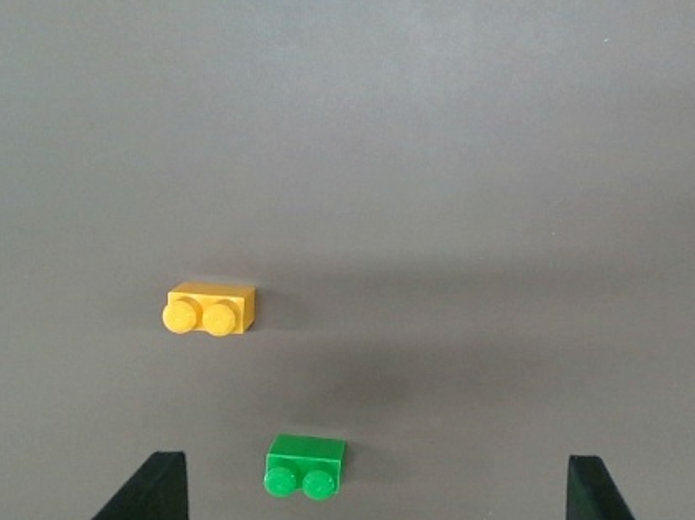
### What is the projected distance from the fingertips to the green brick at column 303, row 461 along the approach direction?
A: 0.365 meters
B: 0.207 meters
A

### Relative to the TCP, is the yellow block at column 213, row 309 off to the right?
A: Yes
B: No
B

### Give the lateral move that would center the gripper on the green brick at column 303, row 461.
A: 0.090 meters right
B: 0.090 meters left
B

### Estimate how far from the lens the yellow block at column 213, row 309 is.
A: 0.321 meters
B: 1.283 meters
C: 0.509 meters
D: 0.808 meters
C

